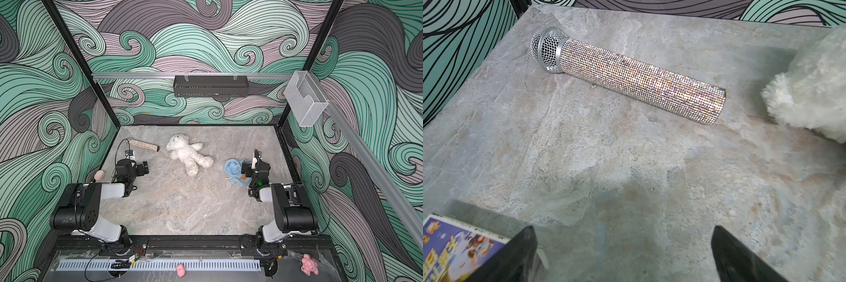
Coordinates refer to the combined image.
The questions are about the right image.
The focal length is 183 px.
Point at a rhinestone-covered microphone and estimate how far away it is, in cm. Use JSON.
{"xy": [629, 79], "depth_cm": 19.8}
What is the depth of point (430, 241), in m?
0.128
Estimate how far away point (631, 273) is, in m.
0.134
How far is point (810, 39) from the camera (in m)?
0.297
